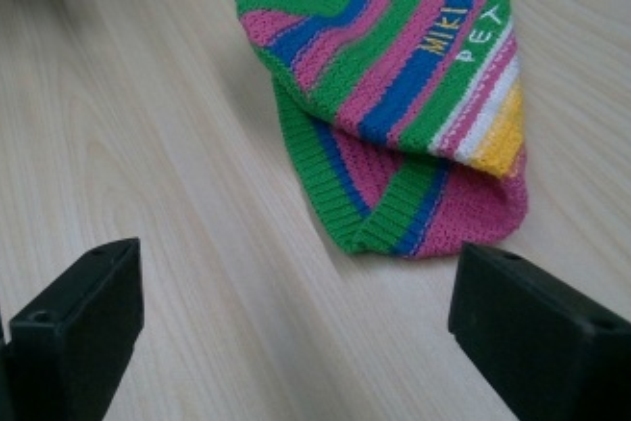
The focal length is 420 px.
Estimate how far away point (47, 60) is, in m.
0.285
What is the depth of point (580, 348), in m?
0.063
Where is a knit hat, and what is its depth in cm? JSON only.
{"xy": [395, 70], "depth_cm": 20.9}
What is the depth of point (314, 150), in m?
0.212
